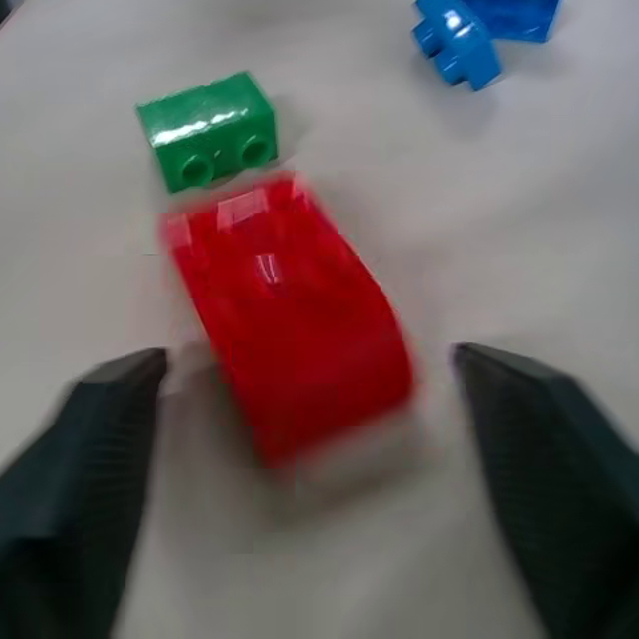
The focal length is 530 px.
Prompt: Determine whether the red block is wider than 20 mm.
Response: yes

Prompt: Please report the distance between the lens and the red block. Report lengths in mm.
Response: 90

